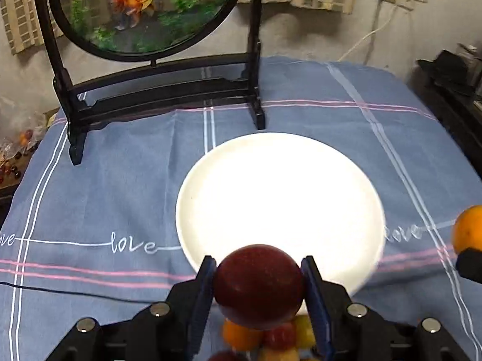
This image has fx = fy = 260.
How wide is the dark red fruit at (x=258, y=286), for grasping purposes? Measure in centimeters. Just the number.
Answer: 3.8
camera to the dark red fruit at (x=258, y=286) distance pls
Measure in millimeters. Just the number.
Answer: 96
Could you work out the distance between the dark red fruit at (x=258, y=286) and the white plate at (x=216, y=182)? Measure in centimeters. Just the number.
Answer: 25.1
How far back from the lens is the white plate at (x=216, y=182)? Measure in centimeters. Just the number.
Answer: 33.6
